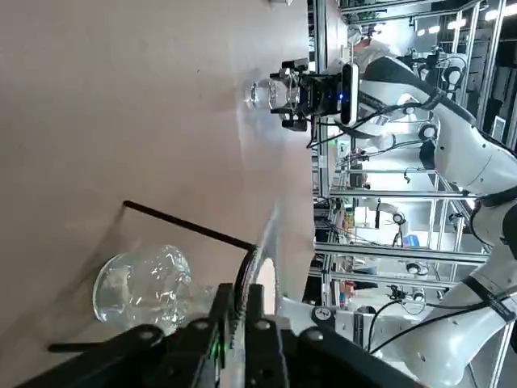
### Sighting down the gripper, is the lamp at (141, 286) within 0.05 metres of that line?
No

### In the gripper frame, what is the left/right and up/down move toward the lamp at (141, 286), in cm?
Shift 8.3 centimetres left and 2.6 centimetres down.

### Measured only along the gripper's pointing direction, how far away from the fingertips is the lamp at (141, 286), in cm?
7.6 centimetres more.

